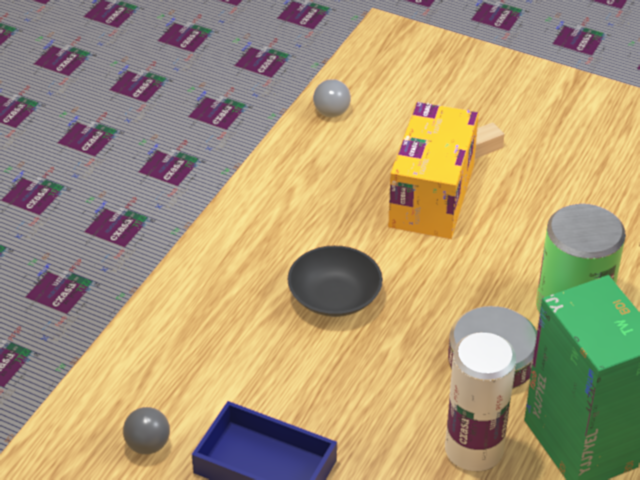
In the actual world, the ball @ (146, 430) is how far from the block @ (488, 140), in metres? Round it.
0.5 m.
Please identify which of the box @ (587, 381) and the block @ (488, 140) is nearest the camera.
The box.
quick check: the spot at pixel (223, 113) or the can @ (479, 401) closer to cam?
The can @ (479, 401).
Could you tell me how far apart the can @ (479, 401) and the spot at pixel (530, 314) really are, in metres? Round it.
0.2 m.
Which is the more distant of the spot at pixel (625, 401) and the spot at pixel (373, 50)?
The spot at pixel (373, 50).
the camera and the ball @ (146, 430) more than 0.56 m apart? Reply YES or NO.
YES.
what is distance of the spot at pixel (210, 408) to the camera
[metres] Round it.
1.4 m.
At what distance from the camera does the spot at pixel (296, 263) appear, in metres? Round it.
1.5 m.
